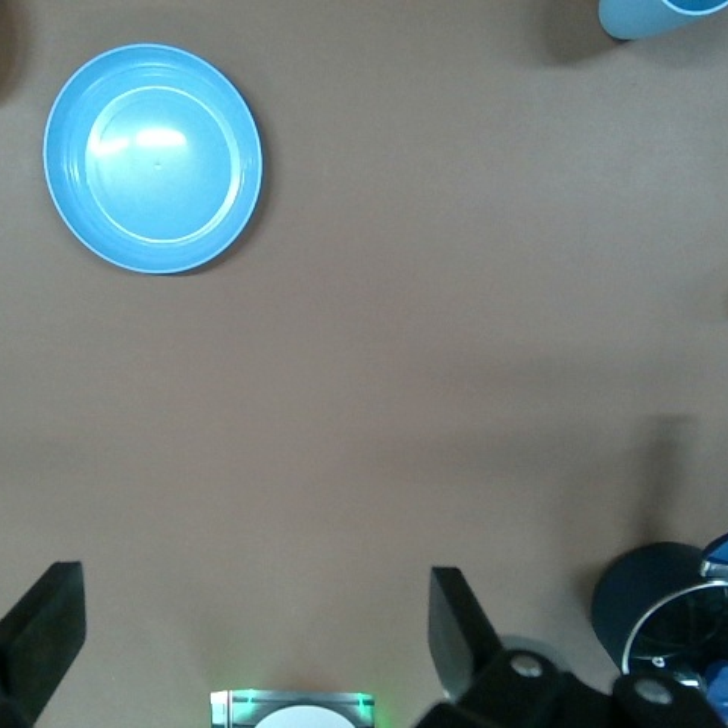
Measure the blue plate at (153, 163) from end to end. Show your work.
Actual span ≈ 20.1 cm
Edges: (153, 44), (153, 272)
Apparent span = 272 - 44 = 228 px
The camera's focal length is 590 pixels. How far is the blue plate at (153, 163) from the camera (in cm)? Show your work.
Depth = focal length · actual span / apparent span = 590 · 20.1 / 228 = 52.0 cm
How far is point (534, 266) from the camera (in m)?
0.575
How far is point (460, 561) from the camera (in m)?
0.654
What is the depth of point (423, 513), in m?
0.640
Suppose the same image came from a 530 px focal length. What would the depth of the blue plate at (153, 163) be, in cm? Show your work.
Depth = focal length · actual span / apparent span = 530 · 20.1 / 228 = 46.7 cm
